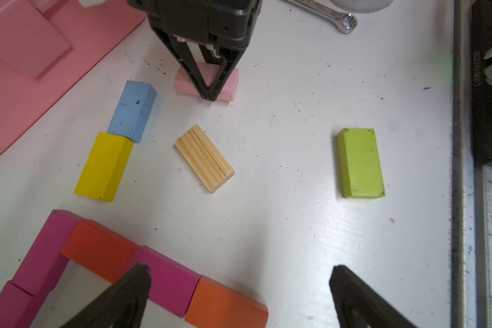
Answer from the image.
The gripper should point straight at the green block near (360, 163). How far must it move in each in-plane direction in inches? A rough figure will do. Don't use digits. four inches to the right / one inch up
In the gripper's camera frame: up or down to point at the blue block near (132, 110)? up
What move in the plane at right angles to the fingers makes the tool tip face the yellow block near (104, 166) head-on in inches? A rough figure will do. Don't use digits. five inches to the left / zero inches up
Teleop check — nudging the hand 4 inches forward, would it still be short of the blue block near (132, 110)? yes
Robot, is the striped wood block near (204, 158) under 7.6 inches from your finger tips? yes
